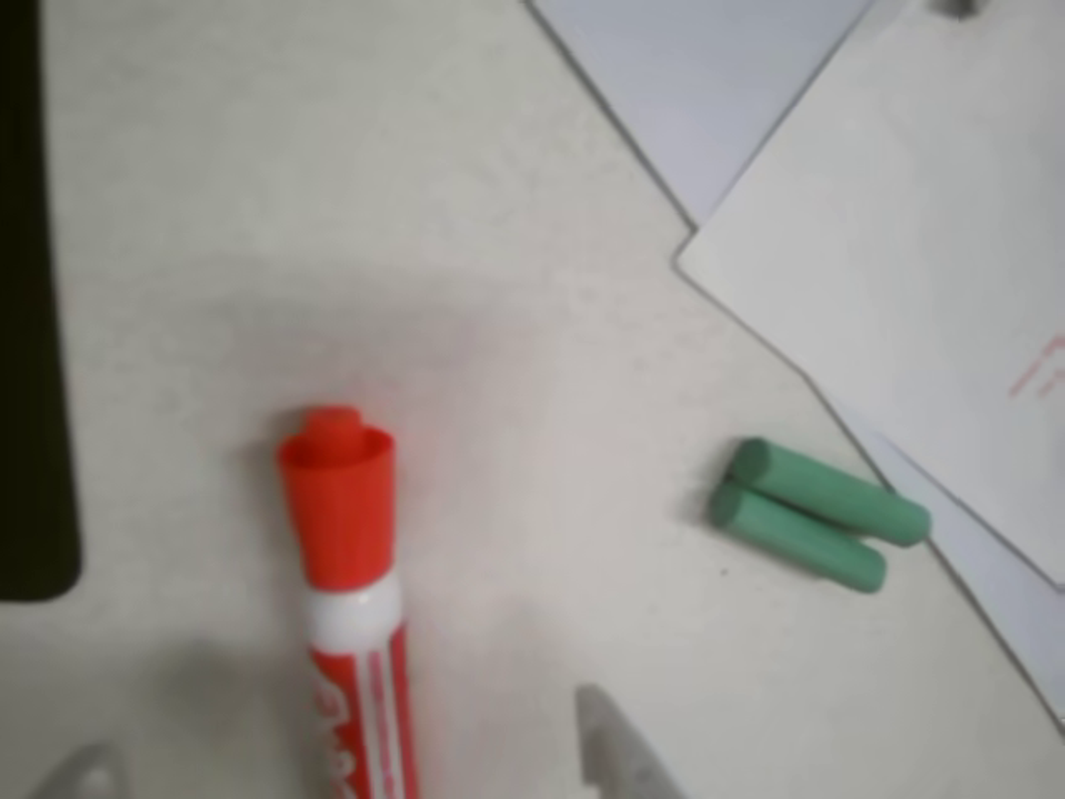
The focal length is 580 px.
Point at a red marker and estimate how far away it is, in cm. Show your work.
Pixel: (368, 636)
Edges: (308, 607), (401, 601)
Span in the image = √((401 - 308)² + (607 - 601)²) = 93 px
Physical span ≈ 1.7 cm
Depth = focal length × physical span / span in the image = 580 × 1.7 / 93 = 10.6 cm
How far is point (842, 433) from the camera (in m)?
0.13
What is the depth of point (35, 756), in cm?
12.4
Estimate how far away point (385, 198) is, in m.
0.10
